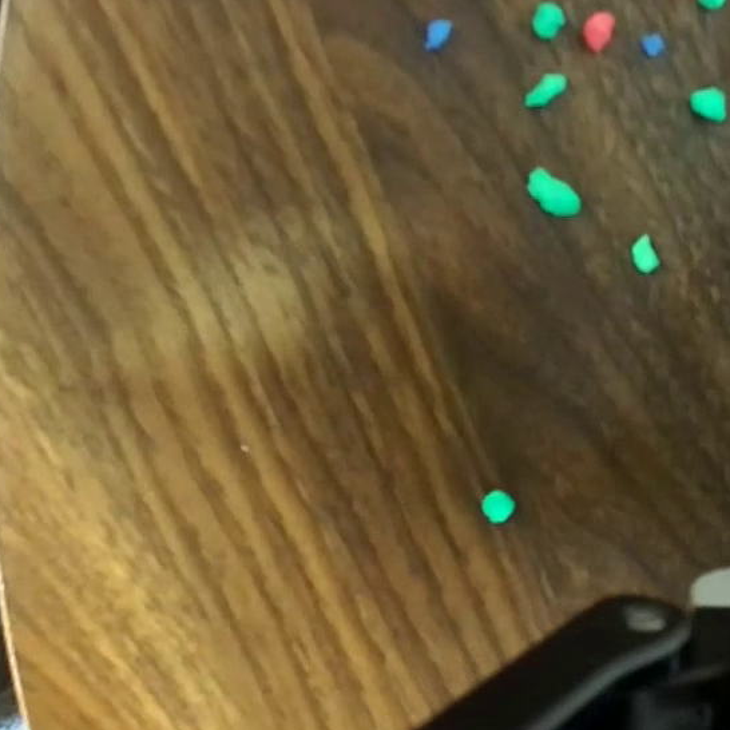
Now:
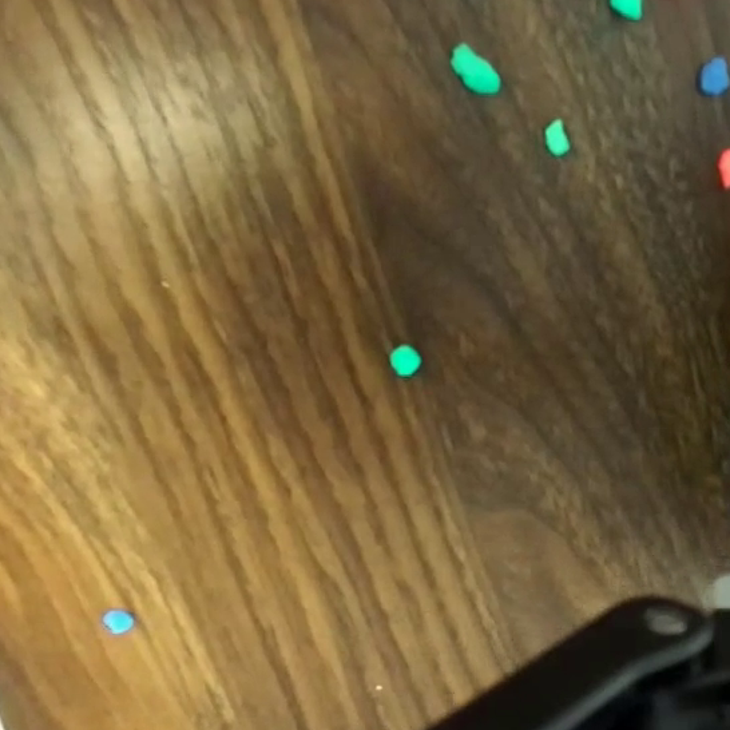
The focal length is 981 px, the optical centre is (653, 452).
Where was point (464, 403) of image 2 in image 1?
[563, 545]
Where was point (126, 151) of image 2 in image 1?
[200, 316]
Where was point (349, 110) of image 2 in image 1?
[424, 249]
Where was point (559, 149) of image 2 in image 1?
[648, 265]
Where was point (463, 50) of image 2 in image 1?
[539, 174]
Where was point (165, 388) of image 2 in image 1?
[248, 557]
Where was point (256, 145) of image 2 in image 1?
[330, 295]
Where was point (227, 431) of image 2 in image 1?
[315, 597]
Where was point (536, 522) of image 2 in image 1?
hidden
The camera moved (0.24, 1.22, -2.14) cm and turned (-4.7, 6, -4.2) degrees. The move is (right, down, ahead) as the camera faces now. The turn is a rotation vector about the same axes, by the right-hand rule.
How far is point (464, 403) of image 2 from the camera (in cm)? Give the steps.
In image 1: (563, 545)
Lens distortion: small
Without the rotation = (563, 545) rotated by (4.7, -6, 4.2) degrees = (455, 454)
Parallax in y = 454 - 403 = 51 px
Pixels from centre = 454 - 452 = 2 px
Depth = (focal length · move down - pixels from centre · move ahead) / parallax = (981 · 1.22 - 2 · (-2.14)) / 51 = (1196.82 - (-4.28)) / 51 = 1201.1 / 51 = 23.6 cm
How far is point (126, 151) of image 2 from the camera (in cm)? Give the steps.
In image 1: (200, 316)
Lens distortion: small
Without the rotation = (200, 316) rotated by (4.7, -6, 4.2) degrees = (75, 183)
Parallax in x = 75 - 126 = -51 px
Pixels from centre = 75 - 653 = -578 px
Depth = (focal length · move right - pixels from centre · move ahead) / parallax = (981 · 0.24 - (-578) · (-2.14)) / (-51) = (235.44 - 1236.92) / (-51) = -1001.48 / (-51) = 19.6 cm
